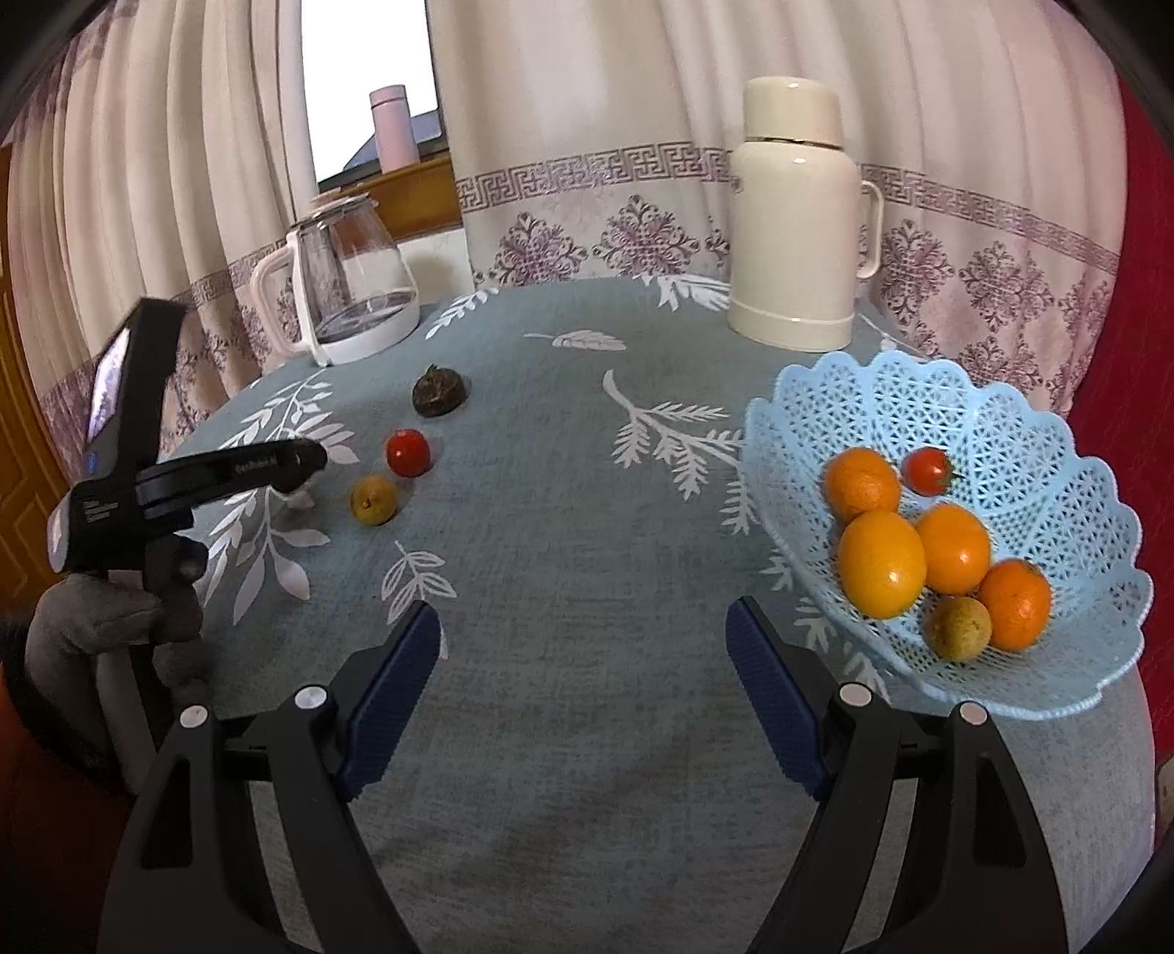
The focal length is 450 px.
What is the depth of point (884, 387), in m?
0.21
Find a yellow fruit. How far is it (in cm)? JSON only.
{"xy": [882, 555], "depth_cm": 13.9}
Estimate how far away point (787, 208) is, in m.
0.28
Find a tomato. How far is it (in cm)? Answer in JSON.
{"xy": [409, 455], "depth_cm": 25.9}
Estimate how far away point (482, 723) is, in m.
0.14
